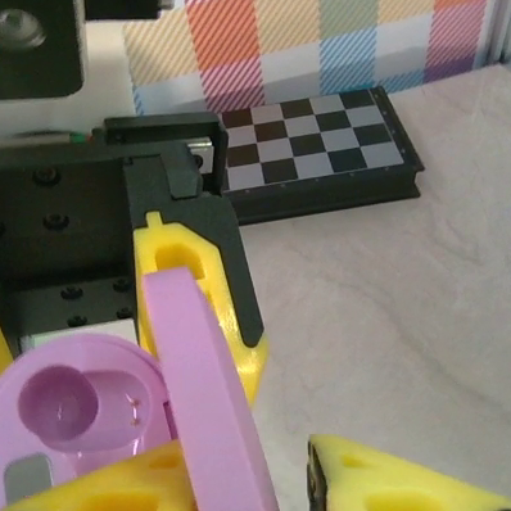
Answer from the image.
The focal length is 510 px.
Operator: Lateral offset, tool tip to the raised lid? In millimetres, please. No need to be exact.
Robot: 6 left
Operator: Give the vertical distance between the gripper's pointing direction and the raised lid in the hand-mounted camera view. In millimetres, please. No need to be exact.
Robot: 27 up
Operator: depth of the raised lid
In millimetres, please. No need to be exact. Leave out the unit.
Robot: 62
